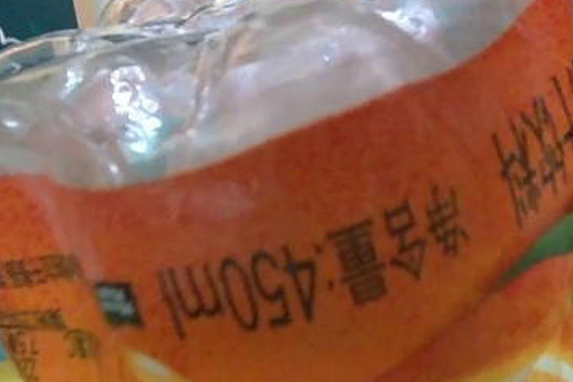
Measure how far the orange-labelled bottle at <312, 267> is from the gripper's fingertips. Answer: The orange-labelled bottle at <312, 267> is 46mm away.
